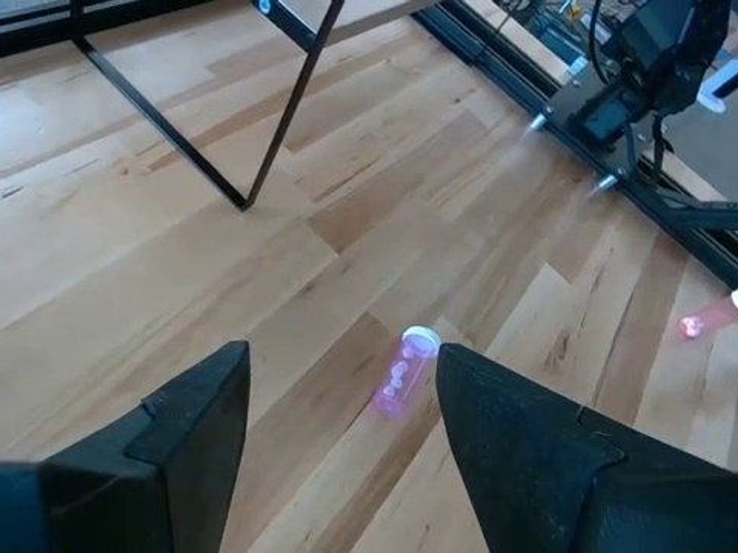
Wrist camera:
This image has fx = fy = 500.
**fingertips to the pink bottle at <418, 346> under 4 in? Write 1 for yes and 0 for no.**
0

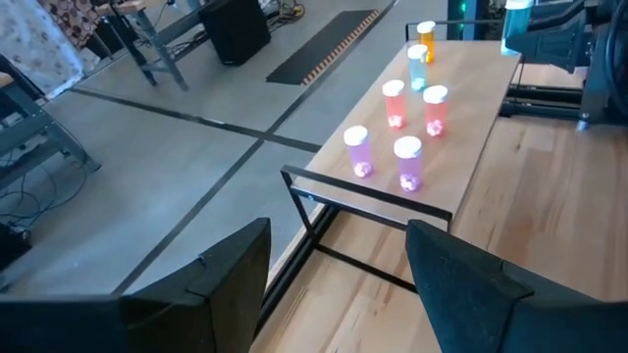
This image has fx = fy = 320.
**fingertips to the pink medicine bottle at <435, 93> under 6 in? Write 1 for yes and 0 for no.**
0

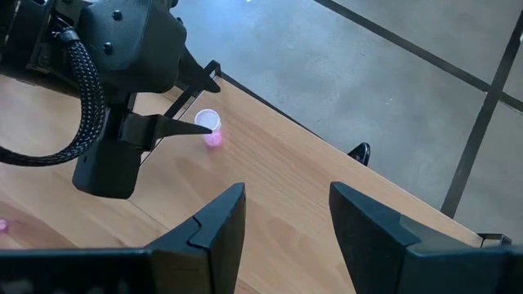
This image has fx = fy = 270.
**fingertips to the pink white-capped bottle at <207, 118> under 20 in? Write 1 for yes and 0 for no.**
1

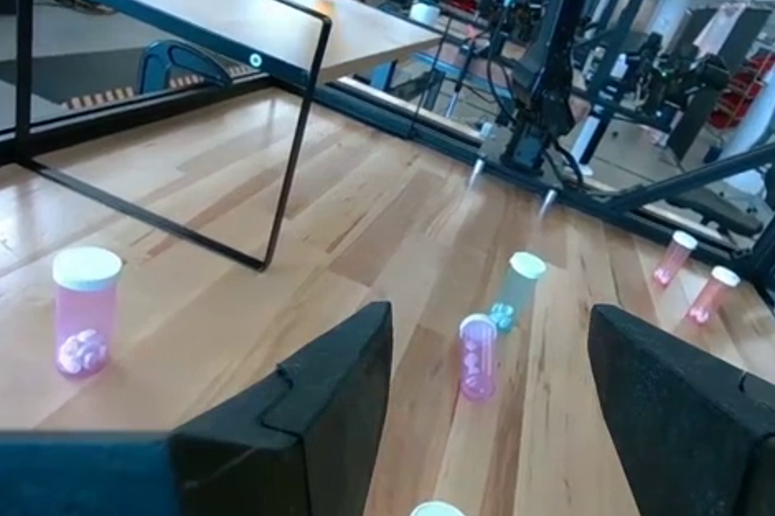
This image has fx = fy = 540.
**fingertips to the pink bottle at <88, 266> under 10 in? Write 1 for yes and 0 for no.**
1

